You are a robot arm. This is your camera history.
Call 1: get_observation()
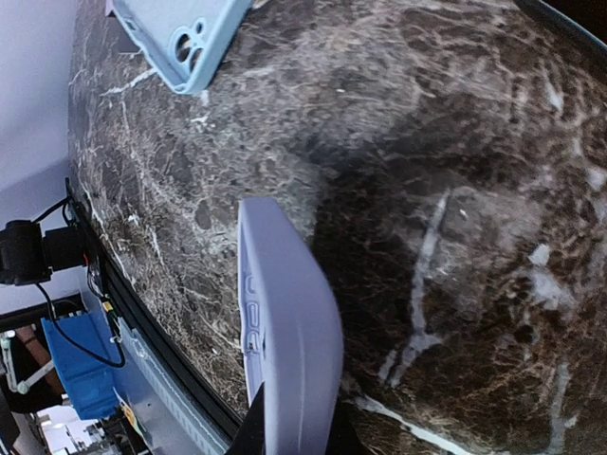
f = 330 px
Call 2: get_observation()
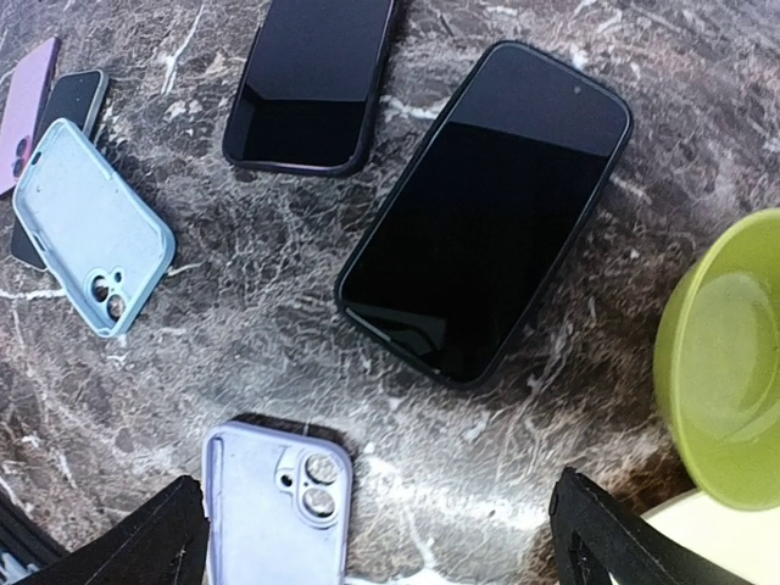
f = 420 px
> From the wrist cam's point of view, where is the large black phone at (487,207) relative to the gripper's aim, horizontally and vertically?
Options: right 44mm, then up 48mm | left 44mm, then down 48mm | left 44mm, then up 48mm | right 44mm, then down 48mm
right 44mm, then up 48mm
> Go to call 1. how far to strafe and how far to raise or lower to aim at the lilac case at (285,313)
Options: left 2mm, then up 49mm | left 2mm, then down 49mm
left 2mm, then up 49mm
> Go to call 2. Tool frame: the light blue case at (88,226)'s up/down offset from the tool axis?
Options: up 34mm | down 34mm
up 34mm
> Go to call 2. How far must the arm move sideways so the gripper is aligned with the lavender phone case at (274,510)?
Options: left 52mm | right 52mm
left 52mm
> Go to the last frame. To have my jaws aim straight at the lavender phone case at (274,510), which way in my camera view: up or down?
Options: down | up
down
